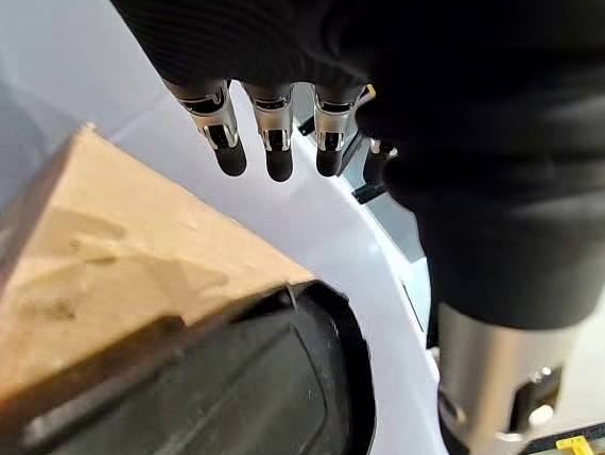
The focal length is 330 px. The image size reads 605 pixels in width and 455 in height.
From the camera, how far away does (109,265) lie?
0.073m

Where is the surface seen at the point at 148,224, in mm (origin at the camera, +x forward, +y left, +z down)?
(85, 40, -1)

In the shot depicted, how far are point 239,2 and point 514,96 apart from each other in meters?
0.053

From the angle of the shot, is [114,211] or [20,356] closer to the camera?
[20,356]

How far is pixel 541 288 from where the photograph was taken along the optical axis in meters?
0.055

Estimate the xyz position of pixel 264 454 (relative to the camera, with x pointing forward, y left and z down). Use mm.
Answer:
(72, 8, 51)

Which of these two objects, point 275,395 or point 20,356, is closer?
point 20,356

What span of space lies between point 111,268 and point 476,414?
88 millimetres

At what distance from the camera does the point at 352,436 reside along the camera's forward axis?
0.102m

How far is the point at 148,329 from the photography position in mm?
69

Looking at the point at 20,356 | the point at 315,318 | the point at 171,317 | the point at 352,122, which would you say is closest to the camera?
the point at 20,356

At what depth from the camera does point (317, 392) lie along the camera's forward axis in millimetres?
96

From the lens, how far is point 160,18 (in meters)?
0.075

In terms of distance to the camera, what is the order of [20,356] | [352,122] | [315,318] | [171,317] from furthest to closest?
[352,122] → [315,318] → [171,317] → [20,356]

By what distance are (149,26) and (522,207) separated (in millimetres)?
85

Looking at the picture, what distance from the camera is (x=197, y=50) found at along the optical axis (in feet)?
0.275

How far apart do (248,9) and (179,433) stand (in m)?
0.083

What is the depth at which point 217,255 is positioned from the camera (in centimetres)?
9.4

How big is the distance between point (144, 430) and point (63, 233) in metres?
0.044

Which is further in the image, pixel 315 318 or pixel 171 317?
pixel 315 318

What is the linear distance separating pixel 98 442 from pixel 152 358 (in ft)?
0.053

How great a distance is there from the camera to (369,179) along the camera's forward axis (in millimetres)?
177

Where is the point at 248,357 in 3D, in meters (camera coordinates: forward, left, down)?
(0.082, 0.014, 0.033)
